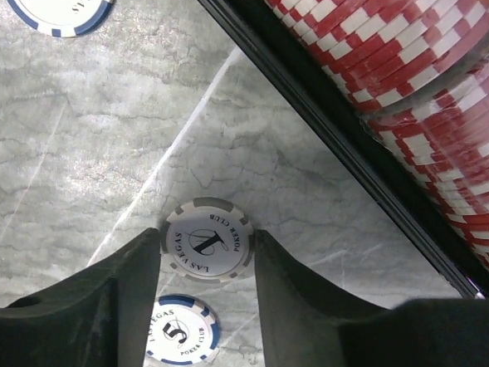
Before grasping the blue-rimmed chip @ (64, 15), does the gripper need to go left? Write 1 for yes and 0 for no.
1
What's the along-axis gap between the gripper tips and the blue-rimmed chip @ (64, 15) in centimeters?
4.4
